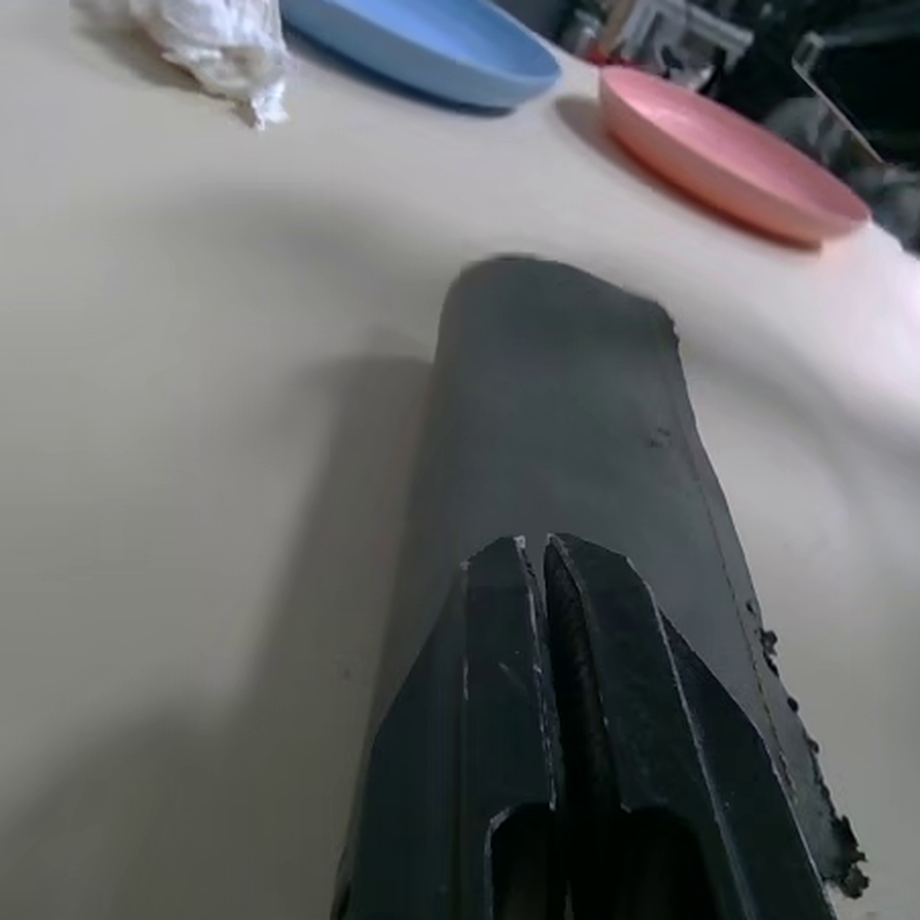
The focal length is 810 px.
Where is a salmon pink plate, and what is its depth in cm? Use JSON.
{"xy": [693, 157], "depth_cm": 42.9}
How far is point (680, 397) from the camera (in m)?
0.174
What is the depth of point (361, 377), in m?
0.190
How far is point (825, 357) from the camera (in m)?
0.345
